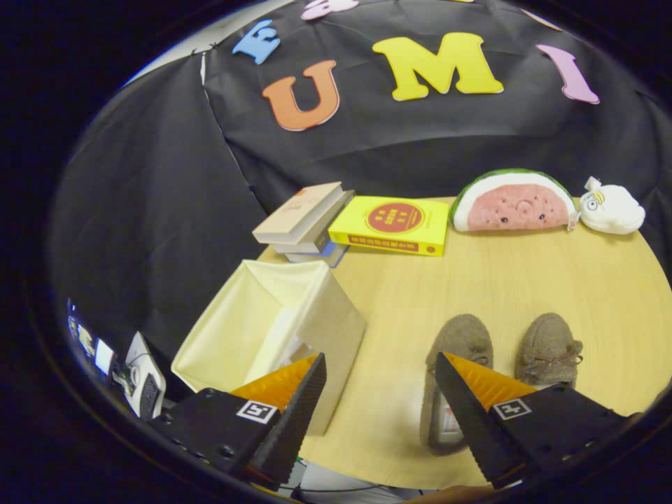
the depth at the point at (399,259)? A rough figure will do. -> 19in
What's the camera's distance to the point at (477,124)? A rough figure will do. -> 19in
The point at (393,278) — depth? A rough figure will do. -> 17in
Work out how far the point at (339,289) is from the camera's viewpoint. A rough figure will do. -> 12in
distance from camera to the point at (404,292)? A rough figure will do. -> 16in
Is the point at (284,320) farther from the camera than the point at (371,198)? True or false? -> false
